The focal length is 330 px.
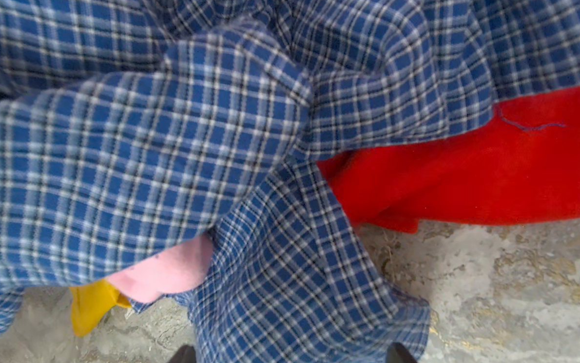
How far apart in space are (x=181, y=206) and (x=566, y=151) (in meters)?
0.14

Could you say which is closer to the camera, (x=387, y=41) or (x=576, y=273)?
(x=387, y=41)

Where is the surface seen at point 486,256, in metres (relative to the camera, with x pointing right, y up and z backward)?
(0.087, -0.031, -0.143)

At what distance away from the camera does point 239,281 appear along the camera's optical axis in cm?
12.7

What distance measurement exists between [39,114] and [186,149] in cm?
3.4

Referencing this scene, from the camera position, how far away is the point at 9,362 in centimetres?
33.3

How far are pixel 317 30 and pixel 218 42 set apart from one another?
0.143ft

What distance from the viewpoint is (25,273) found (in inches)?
3.84

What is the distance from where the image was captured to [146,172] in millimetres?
87

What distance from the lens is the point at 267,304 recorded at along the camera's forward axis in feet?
0.39

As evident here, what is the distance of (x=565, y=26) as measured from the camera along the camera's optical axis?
3.40 inches

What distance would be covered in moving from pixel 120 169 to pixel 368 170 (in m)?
0.08

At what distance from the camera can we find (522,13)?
95mm

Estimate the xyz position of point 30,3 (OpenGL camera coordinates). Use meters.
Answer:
(-0.067, 0.043, -0.084)

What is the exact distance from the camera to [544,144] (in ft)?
0.39

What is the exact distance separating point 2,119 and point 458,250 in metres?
0.17

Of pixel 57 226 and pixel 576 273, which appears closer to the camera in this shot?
pixel 57 226

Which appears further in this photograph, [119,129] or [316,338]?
[316,338]

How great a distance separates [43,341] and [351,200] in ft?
1.09

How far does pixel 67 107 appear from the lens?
0.08 meters

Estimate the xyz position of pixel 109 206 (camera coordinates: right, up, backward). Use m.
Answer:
(-0.048, -0.006, -0.087)
